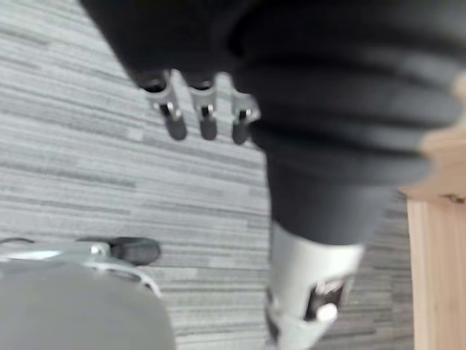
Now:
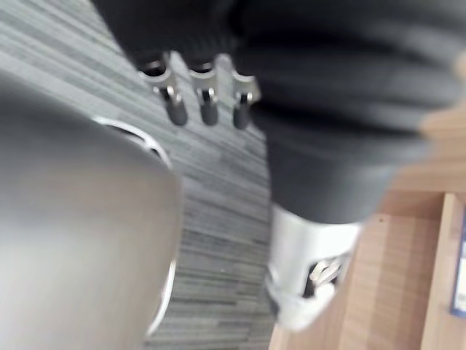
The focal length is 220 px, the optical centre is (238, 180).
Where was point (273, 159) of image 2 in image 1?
on the gripper
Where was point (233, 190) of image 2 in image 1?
hidden
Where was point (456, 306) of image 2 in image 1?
out of view
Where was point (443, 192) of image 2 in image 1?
out of view
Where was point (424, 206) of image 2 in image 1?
out of view
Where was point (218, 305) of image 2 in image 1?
[357, 320]
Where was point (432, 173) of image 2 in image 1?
out of view
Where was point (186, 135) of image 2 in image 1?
hidden
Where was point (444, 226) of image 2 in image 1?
out of view
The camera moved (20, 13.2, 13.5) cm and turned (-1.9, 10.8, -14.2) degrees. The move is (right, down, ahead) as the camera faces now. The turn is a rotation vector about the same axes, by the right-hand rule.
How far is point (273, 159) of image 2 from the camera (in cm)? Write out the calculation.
Match in image 1: it moves with the camera, so can't triangulate
Estimated depth ≈ 6.8 cm
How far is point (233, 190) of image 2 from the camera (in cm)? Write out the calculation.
Match in image 1: hidden, so can't triangulate
Estimated depth ≈ 73.3 cm
